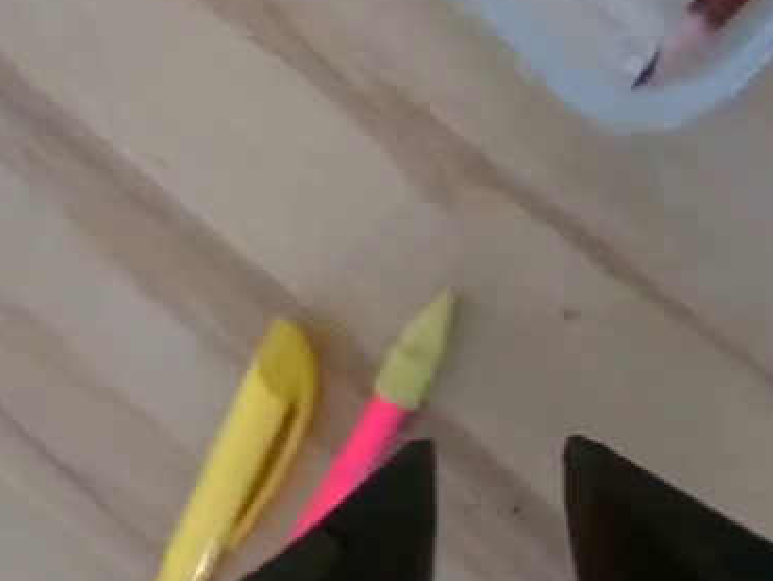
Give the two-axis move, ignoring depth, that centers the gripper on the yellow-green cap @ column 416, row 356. left 14 millimeters; up 6 millimeters
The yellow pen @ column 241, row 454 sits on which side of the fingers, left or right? left
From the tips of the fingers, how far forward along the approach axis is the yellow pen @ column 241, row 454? around 32 millimeters
